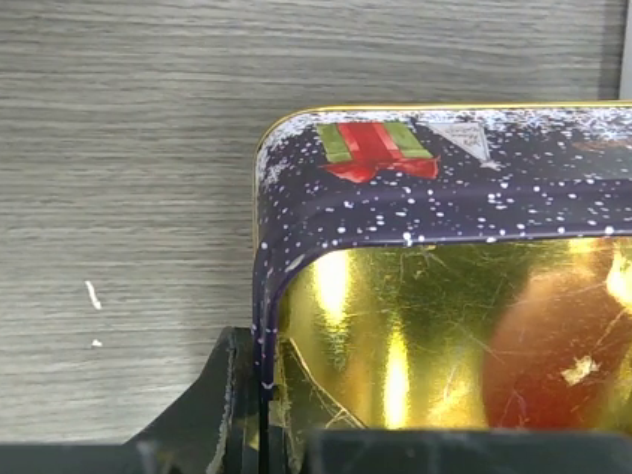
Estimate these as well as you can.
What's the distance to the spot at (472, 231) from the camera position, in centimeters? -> 9.5
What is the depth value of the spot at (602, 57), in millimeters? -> 246
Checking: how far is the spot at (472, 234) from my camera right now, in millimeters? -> 94
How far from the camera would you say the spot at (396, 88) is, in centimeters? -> 22.5
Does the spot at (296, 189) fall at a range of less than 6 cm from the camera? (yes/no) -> no
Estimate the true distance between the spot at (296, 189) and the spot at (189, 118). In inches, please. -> 4.3
